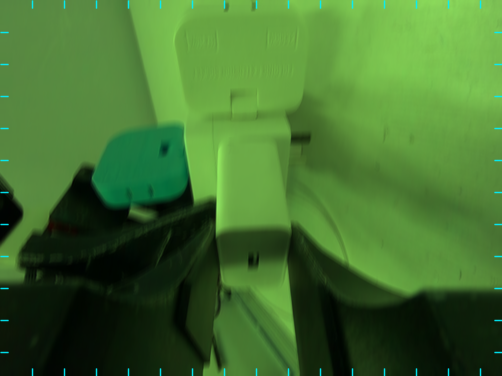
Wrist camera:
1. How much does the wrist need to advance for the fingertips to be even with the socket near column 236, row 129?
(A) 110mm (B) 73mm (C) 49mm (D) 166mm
(C)
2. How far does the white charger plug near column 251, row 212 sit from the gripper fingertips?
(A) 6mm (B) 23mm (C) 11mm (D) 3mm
(B)
